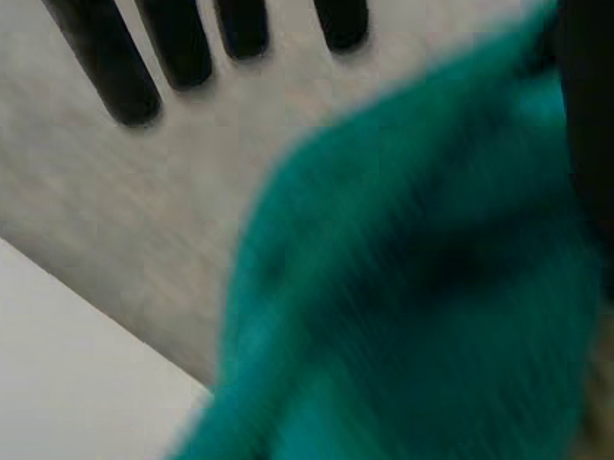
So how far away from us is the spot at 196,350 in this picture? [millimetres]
540 mm.
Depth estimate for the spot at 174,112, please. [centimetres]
Its depth is about 49 cm.
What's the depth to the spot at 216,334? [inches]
21 in, roughly.
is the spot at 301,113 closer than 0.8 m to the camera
yes
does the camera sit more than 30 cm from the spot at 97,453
yes
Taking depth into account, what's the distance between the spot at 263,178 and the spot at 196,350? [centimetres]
Looks like 17 cm.
